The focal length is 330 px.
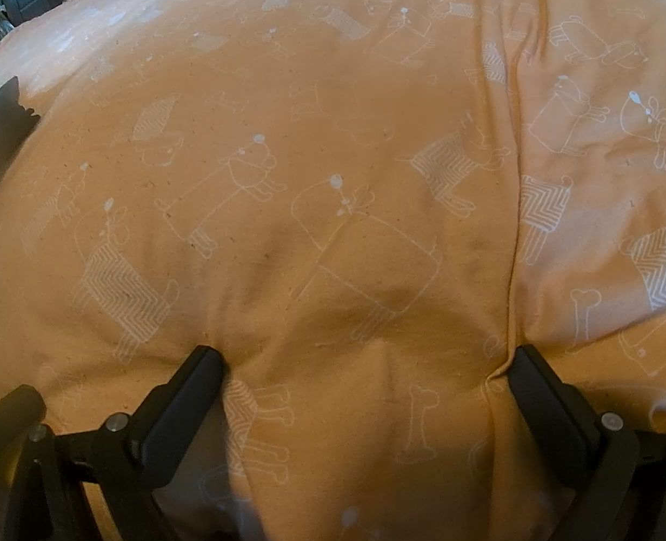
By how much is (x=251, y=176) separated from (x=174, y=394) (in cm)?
8.9

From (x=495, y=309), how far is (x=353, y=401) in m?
0.05

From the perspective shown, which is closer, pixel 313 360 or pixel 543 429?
pixel 543 429

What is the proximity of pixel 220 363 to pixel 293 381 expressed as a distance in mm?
25

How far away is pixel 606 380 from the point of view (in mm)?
74

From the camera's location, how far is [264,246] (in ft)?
0.38

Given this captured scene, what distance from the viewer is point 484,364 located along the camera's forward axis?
95 millimetres

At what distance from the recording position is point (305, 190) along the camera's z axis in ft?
0.40

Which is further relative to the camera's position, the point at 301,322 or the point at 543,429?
the point at 301,322

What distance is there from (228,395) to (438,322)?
2.75 inches

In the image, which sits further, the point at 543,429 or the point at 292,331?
the point at 292,331

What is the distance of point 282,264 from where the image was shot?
114mm

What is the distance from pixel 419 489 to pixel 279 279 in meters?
0.08

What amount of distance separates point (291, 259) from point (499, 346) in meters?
0.07

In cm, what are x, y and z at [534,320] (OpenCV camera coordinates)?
(6.6, 1.7, 9.5)

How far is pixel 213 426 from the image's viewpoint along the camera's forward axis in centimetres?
9.0

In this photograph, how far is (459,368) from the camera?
0.10 metres

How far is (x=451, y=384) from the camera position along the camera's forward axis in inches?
3.66

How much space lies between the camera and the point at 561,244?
0.10 meters

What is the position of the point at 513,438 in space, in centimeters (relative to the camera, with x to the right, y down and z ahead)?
(5.2, 5.0, 7.8)

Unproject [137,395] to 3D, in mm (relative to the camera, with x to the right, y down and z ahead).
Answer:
(-69, 43, 96)
